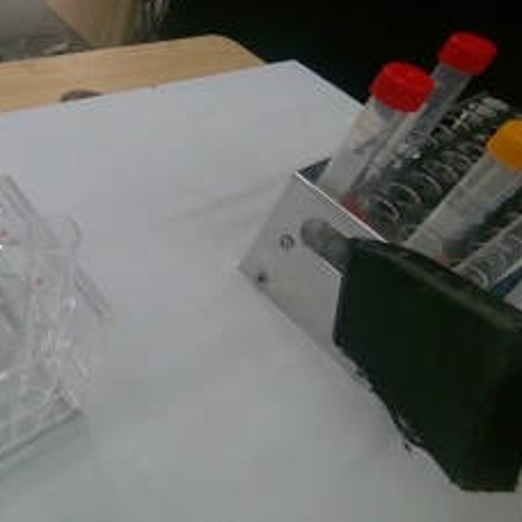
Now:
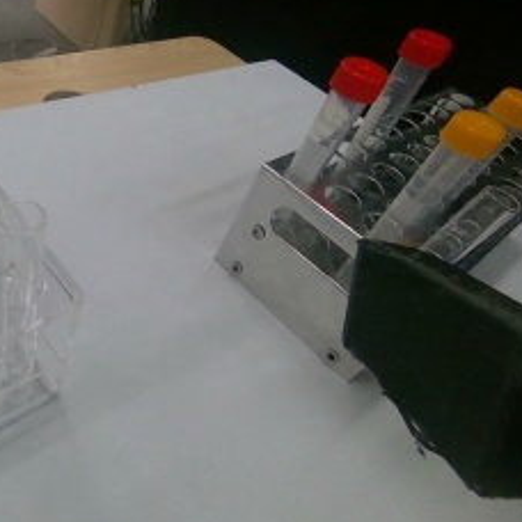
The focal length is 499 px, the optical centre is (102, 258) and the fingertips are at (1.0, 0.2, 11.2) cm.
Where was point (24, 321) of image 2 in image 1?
[49, 338]
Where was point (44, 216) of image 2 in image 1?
[77, 233]
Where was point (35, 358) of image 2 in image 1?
[58, 375]
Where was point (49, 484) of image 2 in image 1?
[71, 507]
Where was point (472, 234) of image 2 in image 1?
[518, 252]
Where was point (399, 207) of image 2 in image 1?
[437, 219]
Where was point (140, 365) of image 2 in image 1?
[164, 380]
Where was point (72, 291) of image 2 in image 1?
[101, 309]
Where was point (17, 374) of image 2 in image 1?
[37, 390]
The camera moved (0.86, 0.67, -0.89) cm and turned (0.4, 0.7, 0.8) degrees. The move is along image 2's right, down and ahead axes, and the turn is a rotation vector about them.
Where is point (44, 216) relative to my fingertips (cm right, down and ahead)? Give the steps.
In image 1: (77, 233)
Lens distortion: small
Without the rotation = (77, 233) rotated by (-0.4, -0.7, -0.8) degrees = (71, 237)
Disparity in x = 71 - 44 = 27 px
Pixels from centre = 71 - 102 = -31 px
Depth = (focal length * move right - pixels from centre * move ahead) / disparity = (499 * 0.86 - (-31) * (-0.89)) / 27 = (429.14 - 27.59) / 27 = 401.55 / 27 = 14.9 cm
Right of the camera = (x - centre x) * depth / focal length = (44 - 102) * 14.9 / 499 = -1.7 cm
Down from the camera = (y - centre y) * depth / focal length = (216 - 258) * 14.9 / 499 = -1.3 cm
Offset = (right, down, depth) - fingertips = (-1.7, -1.3, 14.9) - (1.0, 0.2, 11.2) = (-2.7, -1.5, 3.7) cm
Would the fingertips close on that exact spot? no
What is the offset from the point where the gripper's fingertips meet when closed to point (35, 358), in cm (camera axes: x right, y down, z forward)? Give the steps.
In image 1: (58, 375)
Lens distortion: small
Without the rotation = (58, 375) rotated by (-0.4, -0.7, -0.8) degrees = (53, 379)
Disparity in y = 379 - 358 = 21 px
Pixels from centre = 379 - 258 = 121 px
Depth = (focal length * move down - pixels from centre * move ahead) / disparity = (499 * 0.67 - 121 * (-0.89)) / 21 = (334.33 - (-107.69)) / 21 = 442.02 / 21 = 21.0 cm
Right of the camera = (x - centre x) * depth / focal length = (35 - 102) * 21.0 / 499 = -2.8 cm
Down from the camera = (y - centre y) * depth / focal length = (358 - 258) * 21.0 / 499 = 4.2 cm
Offset = (right, down, depth) - fingertips = (-2.8, 4.2, 21.0) - (1.0, 0.2, 11.2) = (-3.8, 4.0, 9.8) cm
Would the fingertips close on that exact spot? no
